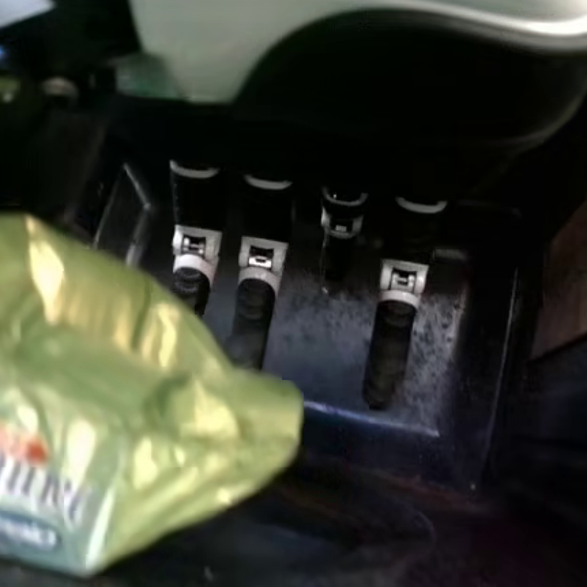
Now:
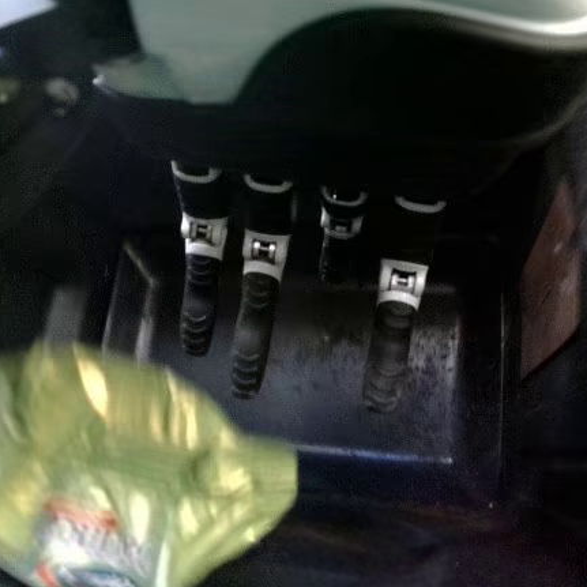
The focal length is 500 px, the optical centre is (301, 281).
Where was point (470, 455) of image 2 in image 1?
[458, 431]
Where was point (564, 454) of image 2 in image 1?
[584, 446]
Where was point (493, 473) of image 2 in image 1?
[481, 454]
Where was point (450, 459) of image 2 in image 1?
[436, 432]
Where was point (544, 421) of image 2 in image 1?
[558, 408]
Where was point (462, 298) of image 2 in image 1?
[472, 267]
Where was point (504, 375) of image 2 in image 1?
[507, 353]
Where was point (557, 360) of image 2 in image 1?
out of view
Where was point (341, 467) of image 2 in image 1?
[321, 425]
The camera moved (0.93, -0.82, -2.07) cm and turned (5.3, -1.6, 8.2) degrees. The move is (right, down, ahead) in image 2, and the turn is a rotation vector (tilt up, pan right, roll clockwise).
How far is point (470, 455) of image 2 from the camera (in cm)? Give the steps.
Match in image 1: (458, 431)
Lens distortion: too large to triangulate
Depth by eye ≈ 28.3 cm
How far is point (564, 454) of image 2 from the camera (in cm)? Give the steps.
Match in image 1: (584, 446)
Lens distortion: too large to triangulate
Depth by eye ≈ 14.3 cm
